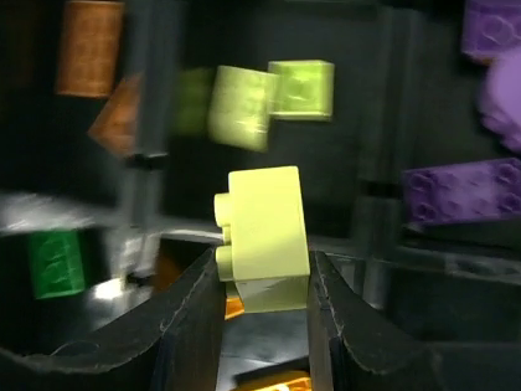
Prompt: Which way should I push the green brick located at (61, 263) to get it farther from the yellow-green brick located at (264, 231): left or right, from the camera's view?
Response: Left

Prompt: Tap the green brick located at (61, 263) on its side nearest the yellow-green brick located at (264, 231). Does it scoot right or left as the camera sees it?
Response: Left

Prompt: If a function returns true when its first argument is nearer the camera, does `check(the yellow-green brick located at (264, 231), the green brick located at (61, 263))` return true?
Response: Yes

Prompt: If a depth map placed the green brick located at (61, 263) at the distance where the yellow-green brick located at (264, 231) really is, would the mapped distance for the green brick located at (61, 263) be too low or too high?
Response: Too low

